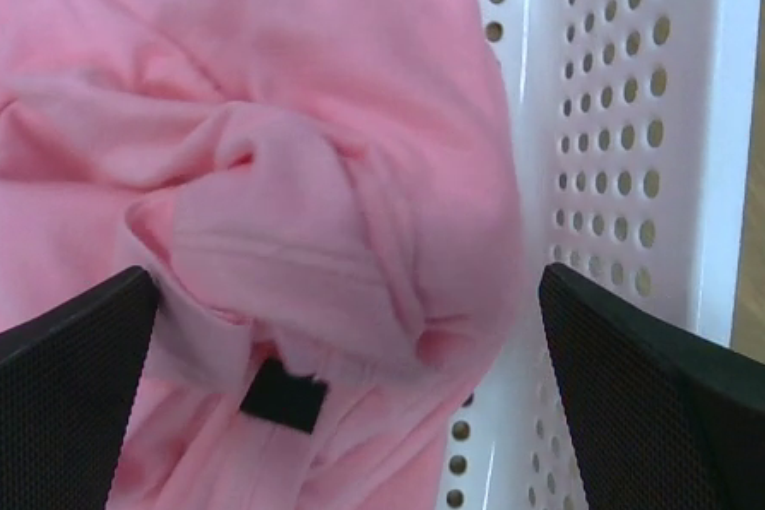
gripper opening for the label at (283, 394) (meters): 0.020
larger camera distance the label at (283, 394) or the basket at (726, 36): label
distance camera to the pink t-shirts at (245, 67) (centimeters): 18.7
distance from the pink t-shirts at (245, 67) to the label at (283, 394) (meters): 0.090
